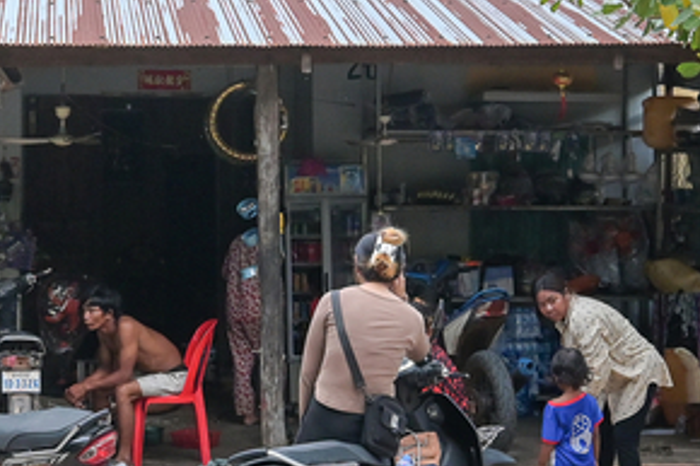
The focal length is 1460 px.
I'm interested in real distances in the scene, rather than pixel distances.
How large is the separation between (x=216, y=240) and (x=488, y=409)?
4.37 meters

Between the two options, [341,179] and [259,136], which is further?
[341,179]

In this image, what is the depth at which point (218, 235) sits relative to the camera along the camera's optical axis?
1346cm

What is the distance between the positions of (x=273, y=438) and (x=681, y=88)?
509 centimetres

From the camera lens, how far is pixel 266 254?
892cm

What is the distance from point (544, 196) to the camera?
1172cm

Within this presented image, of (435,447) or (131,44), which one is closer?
(435,447)

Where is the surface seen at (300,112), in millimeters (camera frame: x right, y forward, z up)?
(-387, 11933, 968)

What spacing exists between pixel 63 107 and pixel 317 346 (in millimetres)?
6470

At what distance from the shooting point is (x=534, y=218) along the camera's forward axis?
1200 cm

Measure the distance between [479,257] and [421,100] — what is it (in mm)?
1417

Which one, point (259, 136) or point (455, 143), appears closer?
point (259, 136)

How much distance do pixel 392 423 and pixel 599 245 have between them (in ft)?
22.1

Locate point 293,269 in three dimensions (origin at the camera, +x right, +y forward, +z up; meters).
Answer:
(-0.43, 11.35, -0.28)

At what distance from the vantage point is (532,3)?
927 centimetres

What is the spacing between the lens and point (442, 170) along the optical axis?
12.0 meters

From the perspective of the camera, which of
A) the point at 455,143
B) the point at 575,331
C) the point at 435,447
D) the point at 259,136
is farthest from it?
the point at 455,143

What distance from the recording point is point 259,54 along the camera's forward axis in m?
8.47

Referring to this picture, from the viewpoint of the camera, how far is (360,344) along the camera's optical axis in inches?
220

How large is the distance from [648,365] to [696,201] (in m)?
4.71

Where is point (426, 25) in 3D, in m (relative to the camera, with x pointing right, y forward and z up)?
(0.45, 8.71, 1.23)

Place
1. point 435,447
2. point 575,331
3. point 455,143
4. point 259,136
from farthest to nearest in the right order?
point 455,143
point 259,136
point 575,331
point 435,447

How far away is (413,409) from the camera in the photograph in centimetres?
552
